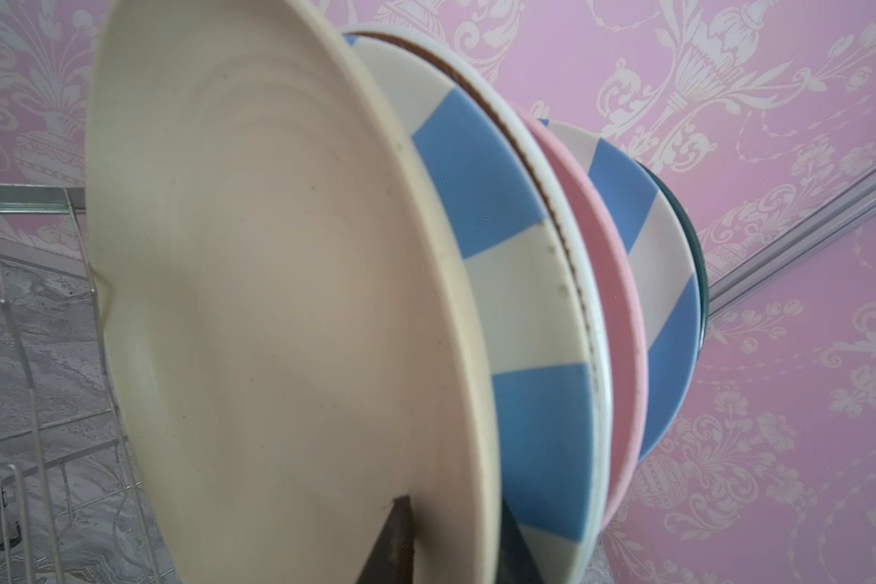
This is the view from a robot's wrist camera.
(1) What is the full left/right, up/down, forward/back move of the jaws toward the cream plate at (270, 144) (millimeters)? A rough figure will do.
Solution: Left by 47 mm / up by 80 mm / forward by 42 mm.
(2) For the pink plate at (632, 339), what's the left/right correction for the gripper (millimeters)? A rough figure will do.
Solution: Right by 52 mm.
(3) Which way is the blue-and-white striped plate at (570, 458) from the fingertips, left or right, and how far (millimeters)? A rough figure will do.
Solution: Right by 26 mm.
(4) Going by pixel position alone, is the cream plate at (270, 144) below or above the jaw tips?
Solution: Above.
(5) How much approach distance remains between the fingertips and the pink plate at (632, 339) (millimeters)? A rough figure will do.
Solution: 27 mm.
